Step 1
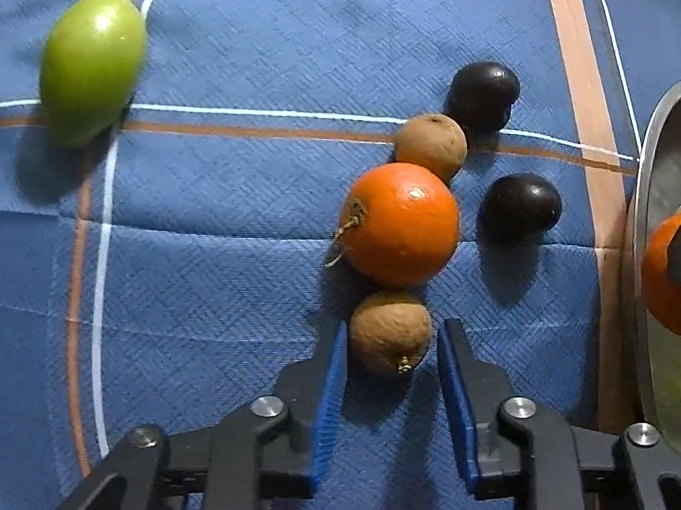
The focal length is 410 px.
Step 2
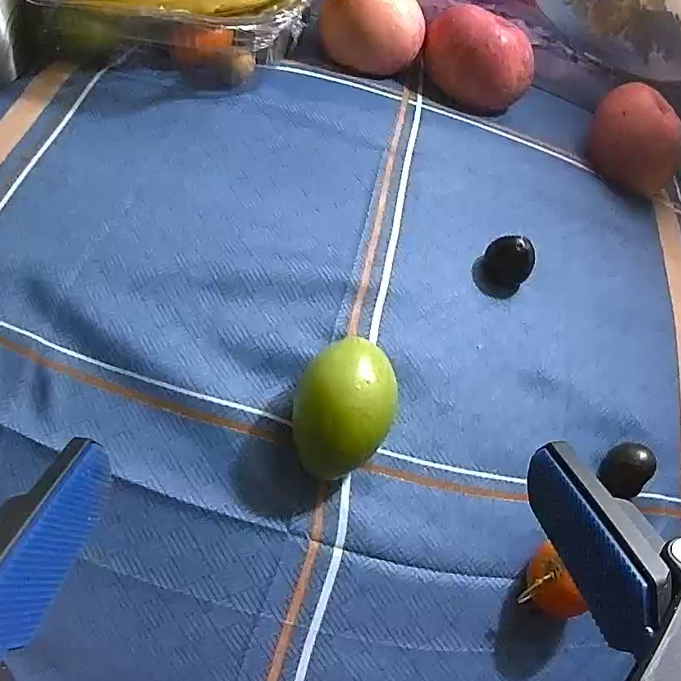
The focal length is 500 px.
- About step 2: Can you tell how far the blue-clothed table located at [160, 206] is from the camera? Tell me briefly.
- Somewhere near 237 mm.
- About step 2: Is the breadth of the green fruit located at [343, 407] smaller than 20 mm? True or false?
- False.
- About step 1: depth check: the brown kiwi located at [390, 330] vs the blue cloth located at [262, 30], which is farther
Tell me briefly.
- The blue cloth, by depth.
